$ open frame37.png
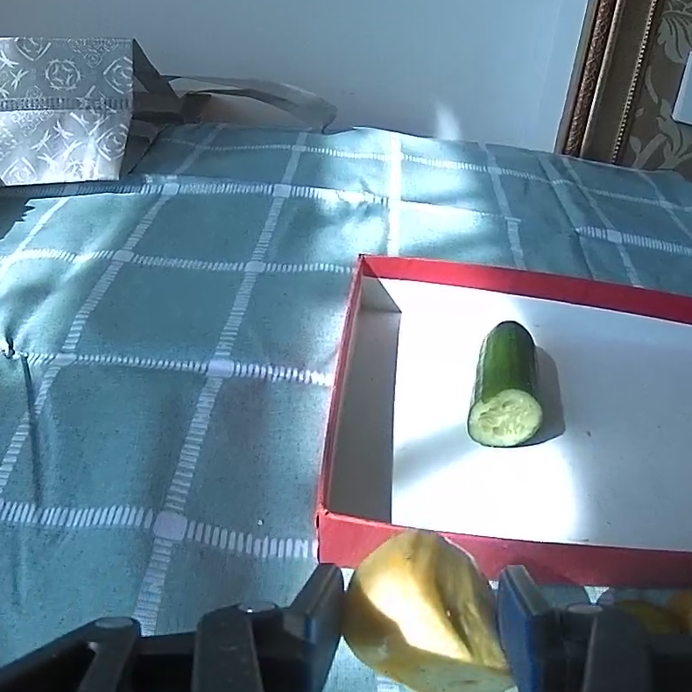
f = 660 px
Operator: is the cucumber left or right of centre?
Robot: Right.
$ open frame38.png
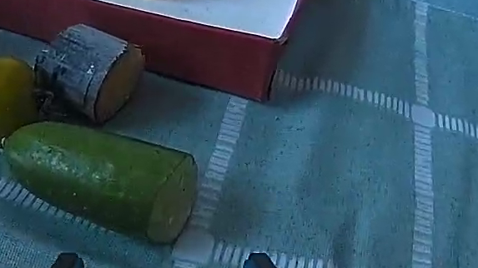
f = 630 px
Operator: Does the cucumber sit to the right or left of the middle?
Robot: Left.
